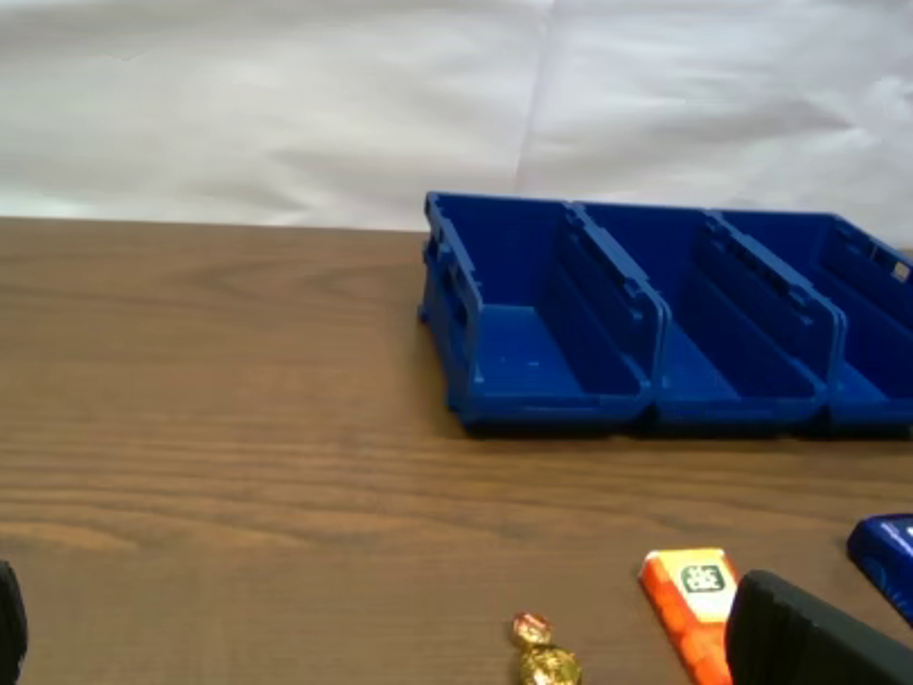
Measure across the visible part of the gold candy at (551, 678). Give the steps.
True span ~ 2.1 cm
Opposite edges: (522, 683), (580, 675)
Span in the image = sqrt((580 - 522)**2 + (683 - 675)**2) = 59 px
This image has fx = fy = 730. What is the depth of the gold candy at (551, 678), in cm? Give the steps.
Depth = focal length * true span / span in the image = 730 * 2.1 / 59 = 26.0 cm
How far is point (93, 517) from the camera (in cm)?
32.5
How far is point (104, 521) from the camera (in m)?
0.33
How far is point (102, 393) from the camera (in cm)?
40.3
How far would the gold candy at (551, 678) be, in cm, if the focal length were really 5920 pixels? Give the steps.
Depth = focal length * true span / span in the image = 5920 * 2.1 / 59 = 210.7 cm
